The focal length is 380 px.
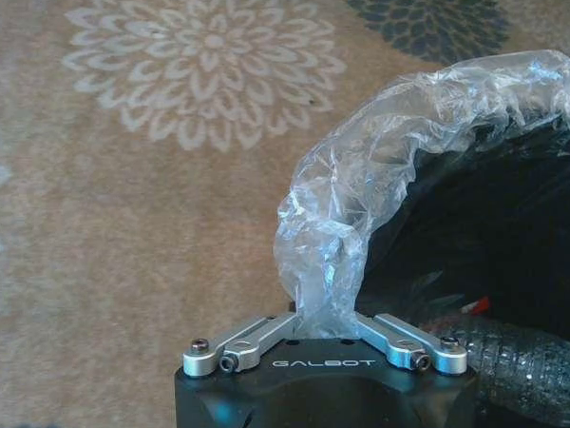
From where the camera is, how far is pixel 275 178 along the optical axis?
548 mm

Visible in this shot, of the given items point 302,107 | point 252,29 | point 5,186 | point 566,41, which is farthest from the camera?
point 566,41

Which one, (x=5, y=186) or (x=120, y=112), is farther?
(x=120, y=112)

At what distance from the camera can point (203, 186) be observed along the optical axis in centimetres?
52.2

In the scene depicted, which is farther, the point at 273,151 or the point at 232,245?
the point at 273,151

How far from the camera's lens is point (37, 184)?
483 millimetres

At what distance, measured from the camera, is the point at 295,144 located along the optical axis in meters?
0.58

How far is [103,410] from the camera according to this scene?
391 millimetres

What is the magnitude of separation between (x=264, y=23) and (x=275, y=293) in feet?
1.61

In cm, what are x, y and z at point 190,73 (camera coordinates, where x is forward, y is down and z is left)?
(60.3, -22.4, 15.1)

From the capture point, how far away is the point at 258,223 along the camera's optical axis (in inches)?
20.20

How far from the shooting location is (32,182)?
48.3 cm

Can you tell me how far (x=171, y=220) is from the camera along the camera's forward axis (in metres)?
0.49

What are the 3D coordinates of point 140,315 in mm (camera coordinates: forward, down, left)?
(437, 119, 170)

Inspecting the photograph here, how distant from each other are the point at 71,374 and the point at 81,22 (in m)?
0.53

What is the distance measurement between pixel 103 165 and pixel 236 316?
0.895 ft

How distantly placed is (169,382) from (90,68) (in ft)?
1.54
